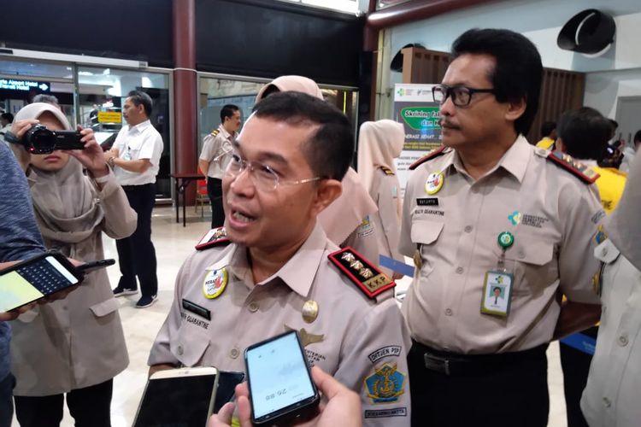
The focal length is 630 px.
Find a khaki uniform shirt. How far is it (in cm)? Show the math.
Location: (76, 318)
Opposite edges: (44, 395), (124, 192)
Size in the image = √((124 - 44)² + (395 - 192)²) = 218 px
Physical size ≈ 57.7 cm
Distance from the camera = focal length × physical size / size in the image = 630 × 57.7 / 218 = 166.7 cm
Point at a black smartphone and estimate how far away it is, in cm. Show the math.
Location: (279, 381)
Opposite edges: (273, 337), (285, 422)
Size in the image = √((285 - 273)² + (422 - 337)²) = 86 px
Physical size ≈ 13.3 cm
Distance from the camera = focal length × physical size / size in the image = 630 × 13.3 / 86 = 97.4 cm
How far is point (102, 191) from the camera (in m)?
1.736
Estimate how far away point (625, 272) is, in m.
1.268
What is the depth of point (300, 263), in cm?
120.6
